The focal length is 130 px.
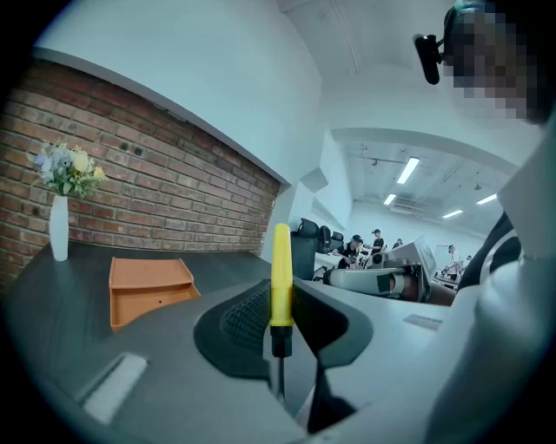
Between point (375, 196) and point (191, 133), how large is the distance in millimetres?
5475

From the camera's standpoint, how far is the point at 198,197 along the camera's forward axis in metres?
0.665

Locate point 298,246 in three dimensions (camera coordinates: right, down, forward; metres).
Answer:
(0.169, 0.236, 1.156)

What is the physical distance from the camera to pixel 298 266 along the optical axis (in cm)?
112.7

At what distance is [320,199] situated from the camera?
1814mm

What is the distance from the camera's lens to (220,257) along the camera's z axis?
0.765 m

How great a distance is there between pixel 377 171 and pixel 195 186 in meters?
4.169

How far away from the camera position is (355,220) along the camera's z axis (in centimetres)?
485.2

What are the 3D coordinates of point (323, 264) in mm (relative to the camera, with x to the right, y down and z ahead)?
(547, 555, 1541)

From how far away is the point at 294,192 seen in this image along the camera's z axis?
118.8cm

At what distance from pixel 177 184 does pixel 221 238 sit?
43.9 cm

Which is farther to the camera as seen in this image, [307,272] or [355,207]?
[355,207]

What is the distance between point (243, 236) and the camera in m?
1.023

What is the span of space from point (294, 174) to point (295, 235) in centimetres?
55.8

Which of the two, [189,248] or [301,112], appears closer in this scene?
[189,248]

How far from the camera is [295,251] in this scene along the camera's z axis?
3.668 feet

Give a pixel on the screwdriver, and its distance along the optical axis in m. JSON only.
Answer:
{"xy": [281, 265], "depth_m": 0.110}

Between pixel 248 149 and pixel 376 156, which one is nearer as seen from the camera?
pixel 248 149
